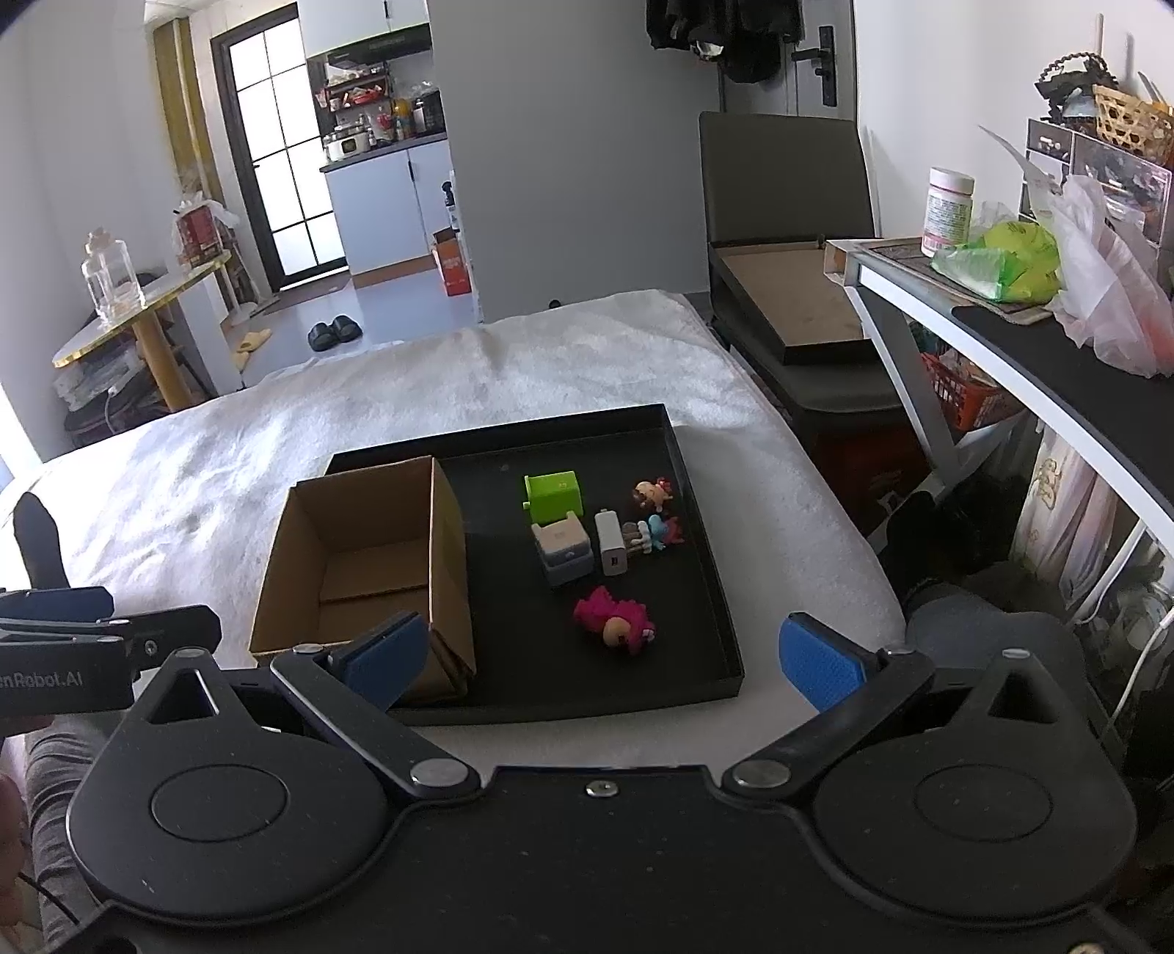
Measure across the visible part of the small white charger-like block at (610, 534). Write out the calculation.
Physical size ≈ 5.4 cm
Endpoints: (607, 511), (616, 575)
Apparent size = √((616 - 607)² + (575 - 511)²) = 65 px
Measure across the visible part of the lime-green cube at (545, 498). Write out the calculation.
Physical size ≈ 4.7 cm
Endpoints: (525, 503), (580, 492)
Apparent size = √((580 - 525)² + (503 - 492)²) = 56 px
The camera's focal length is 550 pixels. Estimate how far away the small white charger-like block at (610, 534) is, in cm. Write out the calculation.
Depth = focal length · physical size / apparent size = 550 · 5.4 / 65 = 45.7 cm
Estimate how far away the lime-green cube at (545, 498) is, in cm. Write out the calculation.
Depth = focal length · physical size / apparent size = 550 · 4.7 / 56 = 46.2 cm
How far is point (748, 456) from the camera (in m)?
0.53
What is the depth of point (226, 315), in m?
2.45
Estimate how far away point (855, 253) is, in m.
0.41
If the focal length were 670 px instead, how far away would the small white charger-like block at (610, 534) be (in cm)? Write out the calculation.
Depth = focal length · physical size / apparent size = 670 · 5.4 / 65 = 55.7 cm
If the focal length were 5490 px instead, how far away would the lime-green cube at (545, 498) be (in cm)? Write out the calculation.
Depth = focal length · physical size / apparent size = 5490 · 4.7 / 56 = 460.8 cm
